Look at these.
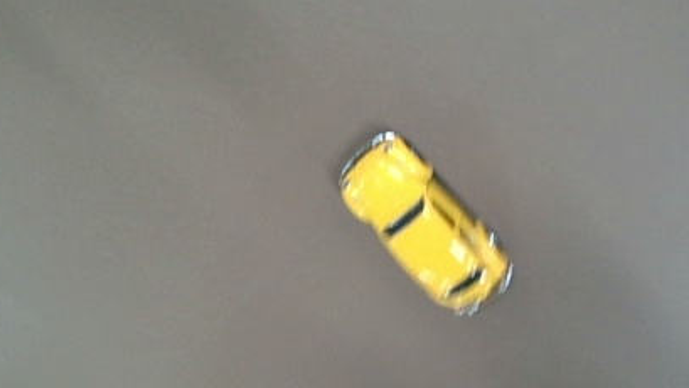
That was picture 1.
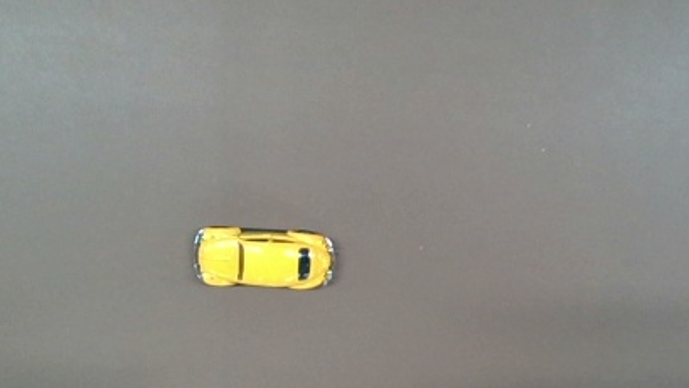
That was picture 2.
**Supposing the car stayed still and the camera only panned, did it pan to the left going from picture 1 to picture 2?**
No

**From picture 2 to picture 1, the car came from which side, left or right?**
Left

